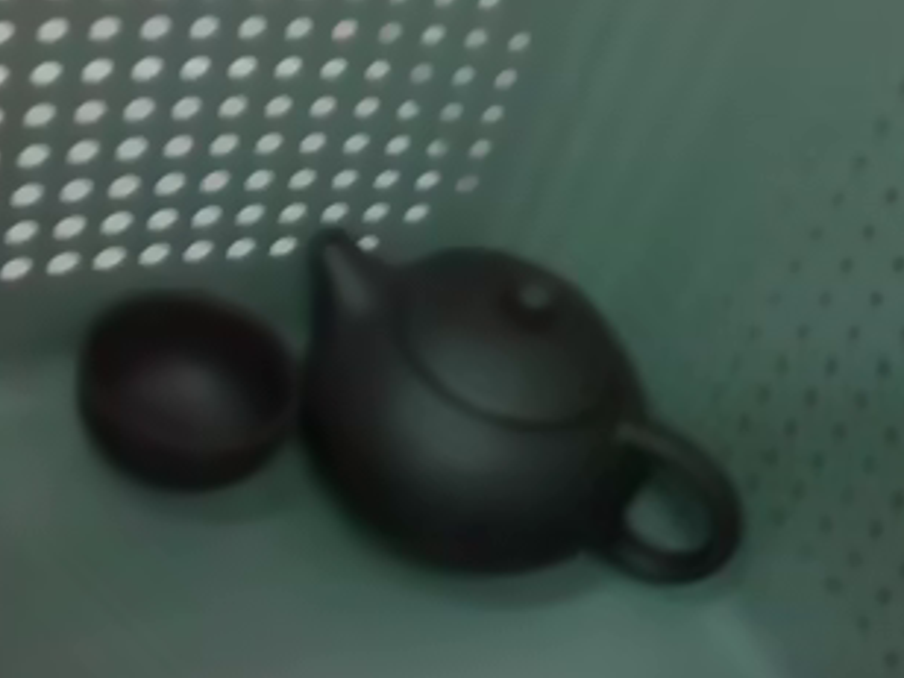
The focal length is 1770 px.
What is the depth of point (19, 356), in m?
0.404
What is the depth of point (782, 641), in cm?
42.4
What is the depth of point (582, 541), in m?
0.413
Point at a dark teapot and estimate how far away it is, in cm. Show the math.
Position in the image: (479, 427)
Edges: (514, 570), (536, 269)
Span in pixels = √((536 − 514)² + (570 − 269)²) = 302 px
Physical span ≈ 7.0 cm
Depth = focal length × physical span ÷ span in pixels = 1770 × 7.0 ÷ 302 = 41.0 cm
